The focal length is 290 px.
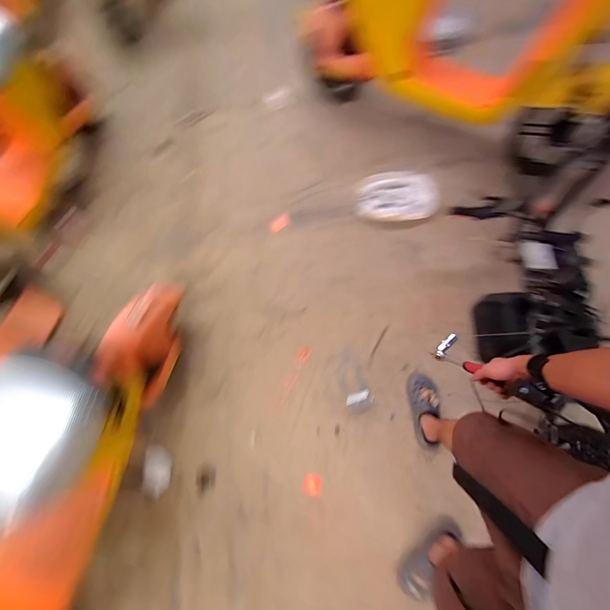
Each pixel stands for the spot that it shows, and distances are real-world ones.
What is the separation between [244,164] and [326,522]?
6.350 ft

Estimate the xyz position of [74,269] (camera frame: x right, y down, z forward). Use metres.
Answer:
(-1.357, -0.210, 1.726)

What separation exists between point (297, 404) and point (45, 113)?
2.198 m

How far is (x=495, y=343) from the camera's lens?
105.9 cm

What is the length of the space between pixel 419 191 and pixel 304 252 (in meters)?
0.682

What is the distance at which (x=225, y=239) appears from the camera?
1.655 meters

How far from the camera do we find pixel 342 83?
1.649 m

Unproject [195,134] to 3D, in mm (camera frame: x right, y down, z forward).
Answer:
(-710, -1102, 1891)

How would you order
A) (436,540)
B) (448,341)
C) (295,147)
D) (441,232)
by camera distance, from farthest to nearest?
(295,147) → (441,232) → (436,540) → (448,341)

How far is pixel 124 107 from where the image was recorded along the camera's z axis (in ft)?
6.076

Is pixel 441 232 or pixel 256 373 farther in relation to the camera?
pixel 441 232

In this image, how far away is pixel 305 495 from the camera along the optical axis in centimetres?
112.9

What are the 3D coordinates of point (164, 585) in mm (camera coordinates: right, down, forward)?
(-632, 1259, 1316)

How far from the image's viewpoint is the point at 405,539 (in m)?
1.016

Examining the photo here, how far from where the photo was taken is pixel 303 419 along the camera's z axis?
1191 millimetres

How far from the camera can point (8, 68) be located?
1431 mm

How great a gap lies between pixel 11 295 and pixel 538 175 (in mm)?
2794

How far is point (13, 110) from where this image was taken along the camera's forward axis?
5.339 ft

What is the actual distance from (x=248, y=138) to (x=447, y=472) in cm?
203.0

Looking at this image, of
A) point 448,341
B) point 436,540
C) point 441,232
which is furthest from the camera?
point 441,232

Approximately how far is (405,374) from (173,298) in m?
1.009

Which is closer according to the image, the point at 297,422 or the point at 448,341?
the point at 448,341

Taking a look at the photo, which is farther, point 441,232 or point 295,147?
point 295,147
